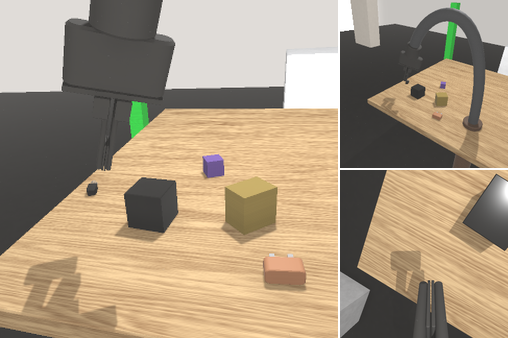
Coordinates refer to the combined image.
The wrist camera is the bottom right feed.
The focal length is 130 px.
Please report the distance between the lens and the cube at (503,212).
About 13.3 centimetres
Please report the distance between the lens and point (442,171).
About 19.6 centimetres
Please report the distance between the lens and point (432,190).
About 20.7 centimetres
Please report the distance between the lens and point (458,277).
About 22.7 centimetres
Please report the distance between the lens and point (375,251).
About 26.9 centimetres
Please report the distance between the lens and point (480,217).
About 14.1 centimetres
